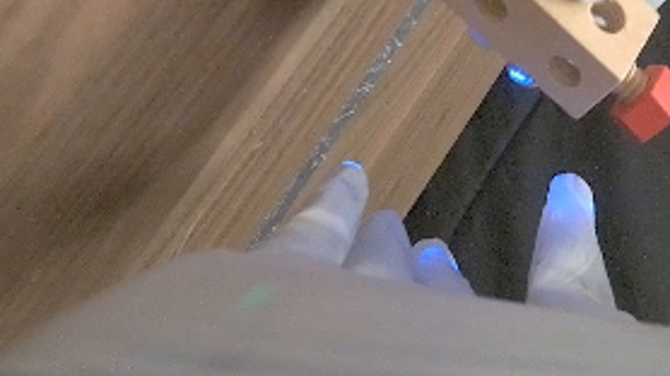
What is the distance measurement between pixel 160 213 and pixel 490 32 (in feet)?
0.58

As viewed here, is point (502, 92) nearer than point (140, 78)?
No

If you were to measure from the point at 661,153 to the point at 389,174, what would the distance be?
32.7 cm

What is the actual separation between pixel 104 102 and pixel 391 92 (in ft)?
0.70

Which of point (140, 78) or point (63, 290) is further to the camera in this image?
point (63, 290)

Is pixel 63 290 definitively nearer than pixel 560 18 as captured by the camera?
No

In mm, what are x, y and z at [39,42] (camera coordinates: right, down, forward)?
(-81, -40, 199)

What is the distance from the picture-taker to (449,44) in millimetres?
439

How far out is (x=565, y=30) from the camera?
0.506 ft

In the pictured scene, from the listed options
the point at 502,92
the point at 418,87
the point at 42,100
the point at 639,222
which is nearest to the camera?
the point at 42,100

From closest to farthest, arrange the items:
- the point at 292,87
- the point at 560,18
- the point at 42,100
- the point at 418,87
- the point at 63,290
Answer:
the point at 560,18 < the point at 42,100 < the point at 63,290 < the point at 292,87 < the point at 418,87

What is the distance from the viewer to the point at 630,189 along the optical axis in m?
0.55

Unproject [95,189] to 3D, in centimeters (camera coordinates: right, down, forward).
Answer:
(-8.5, 0.1, 25.0)

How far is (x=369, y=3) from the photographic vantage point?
12.44 inches

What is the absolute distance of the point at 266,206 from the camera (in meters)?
0.36

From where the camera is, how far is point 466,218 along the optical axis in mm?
593

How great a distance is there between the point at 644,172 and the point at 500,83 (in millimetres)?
196

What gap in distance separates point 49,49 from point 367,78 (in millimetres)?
193

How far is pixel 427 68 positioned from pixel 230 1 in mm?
219

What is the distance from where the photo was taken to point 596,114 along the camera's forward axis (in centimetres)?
57.5

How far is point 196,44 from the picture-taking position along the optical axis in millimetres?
243

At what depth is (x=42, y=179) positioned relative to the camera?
9.01 inches

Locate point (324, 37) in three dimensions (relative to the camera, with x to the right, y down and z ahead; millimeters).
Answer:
(-2, -73, 303)
